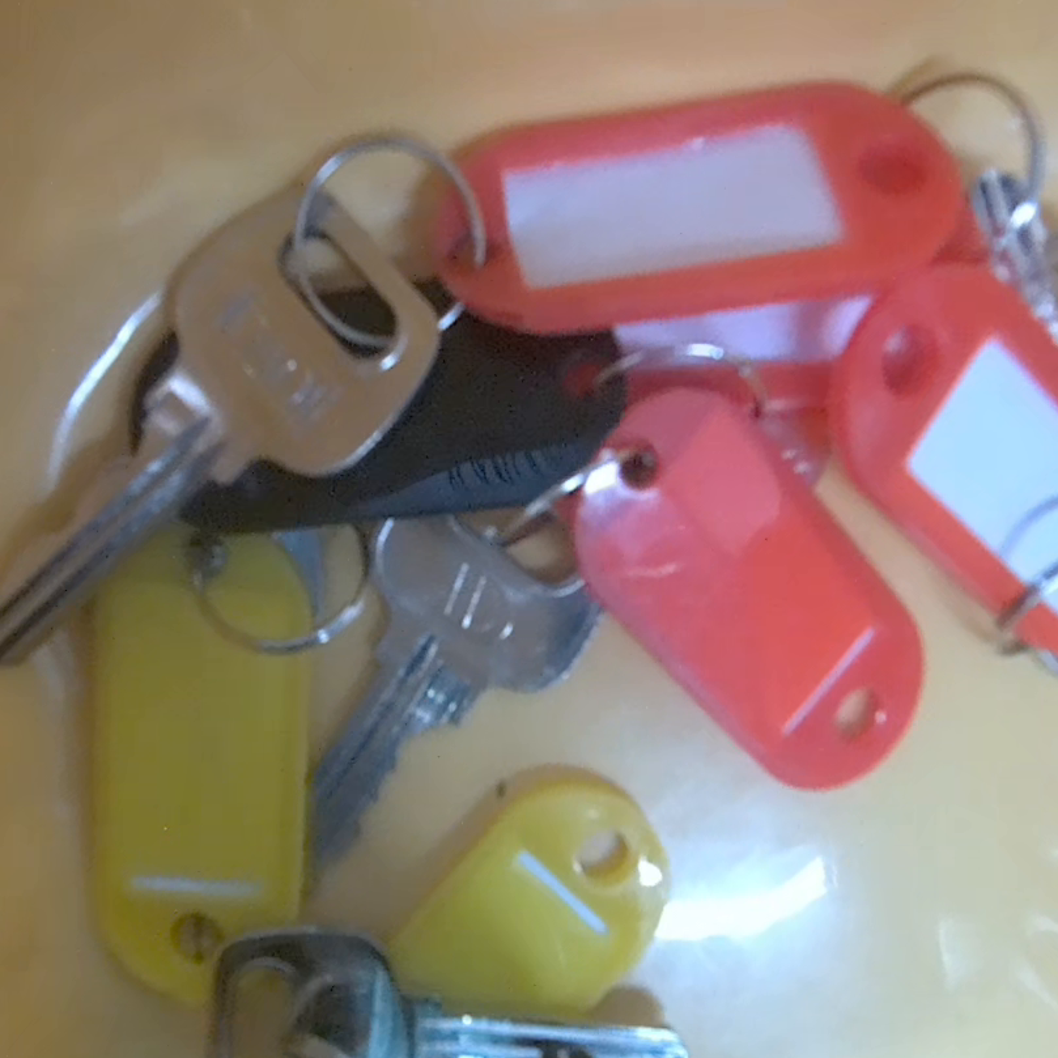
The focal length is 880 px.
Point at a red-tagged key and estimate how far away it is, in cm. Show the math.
Location: (718, 560)
Endpoints: (617, 432), (876, 763)
Span in the image = √((876 - 617)² + (763 - 432)²) = 420 px
Real span ≈ 4.4 cm
Distance = focal length × real span / span in the image = 880 × 4.4 / 420 = 9.2 cm
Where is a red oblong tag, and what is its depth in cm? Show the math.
Location: (787, 195)
Endpoints: (440, 277), (964, 198)
Span in the image = √((964 - 440)² + (277 - 198)²) = 530 px
Real span ≈ 5.0 cm
Distance = focal length × real span / span in the image = 880 × 5.0 / 530 = 8.3 cm
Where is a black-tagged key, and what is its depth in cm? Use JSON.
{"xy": [509, 417], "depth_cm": 8.5}
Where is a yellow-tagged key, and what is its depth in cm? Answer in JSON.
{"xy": [195, 701], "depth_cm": 9.1}
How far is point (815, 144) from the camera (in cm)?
8.4
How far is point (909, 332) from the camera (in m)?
0.085
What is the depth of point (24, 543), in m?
0.085
